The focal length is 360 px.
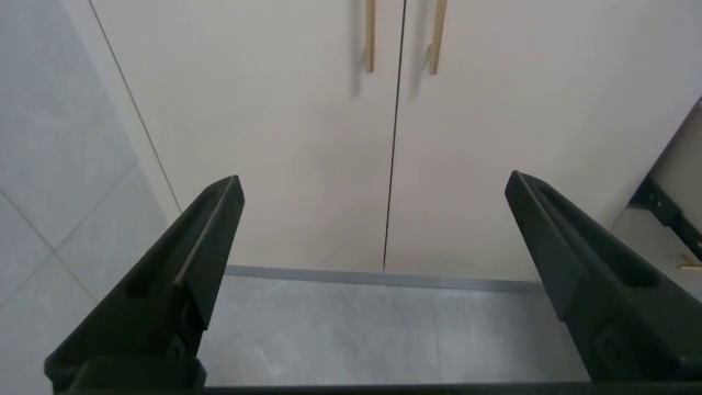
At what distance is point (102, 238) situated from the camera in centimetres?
52.3

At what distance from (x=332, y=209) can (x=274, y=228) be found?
0.126 m

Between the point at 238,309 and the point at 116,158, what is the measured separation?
16.50 inches

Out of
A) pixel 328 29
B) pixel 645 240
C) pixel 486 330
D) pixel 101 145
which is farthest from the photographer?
pixel 486 330

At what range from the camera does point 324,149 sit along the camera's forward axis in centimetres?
54.5

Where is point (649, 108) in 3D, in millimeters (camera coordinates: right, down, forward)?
(394, -124, 453)

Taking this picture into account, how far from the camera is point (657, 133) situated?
1.556 ft

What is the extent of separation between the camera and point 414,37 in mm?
427

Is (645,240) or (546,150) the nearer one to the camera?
(546,150)

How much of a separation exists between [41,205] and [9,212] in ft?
0.117

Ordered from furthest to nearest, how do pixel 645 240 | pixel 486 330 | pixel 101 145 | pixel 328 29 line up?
pixel 486 330 → pixel 645 240 → pixel 101 145 → pixel 328 29

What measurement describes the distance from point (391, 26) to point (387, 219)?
322 millimetres

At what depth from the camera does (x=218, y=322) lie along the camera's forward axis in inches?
30.87

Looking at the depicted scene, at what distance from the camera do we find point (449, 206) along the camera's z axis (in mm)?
601

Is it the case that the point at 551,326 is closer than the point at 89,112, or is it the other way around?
the point at 89,112

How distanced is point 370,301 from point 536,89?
548 millimetres

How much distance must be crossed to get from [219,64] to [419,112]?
0.909 ft

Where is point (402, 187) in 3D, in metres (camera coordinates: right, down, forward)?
(0.087, -0.026, 0.581)

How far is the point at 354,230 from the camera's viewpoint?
0.659m

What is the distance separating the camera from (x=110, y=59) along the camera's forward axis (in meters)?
0.477

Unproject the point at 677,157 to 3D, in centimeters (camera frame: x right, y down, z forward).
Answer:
(45.6, -6.3, 48.1)

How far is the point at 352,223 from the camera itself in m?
0.646
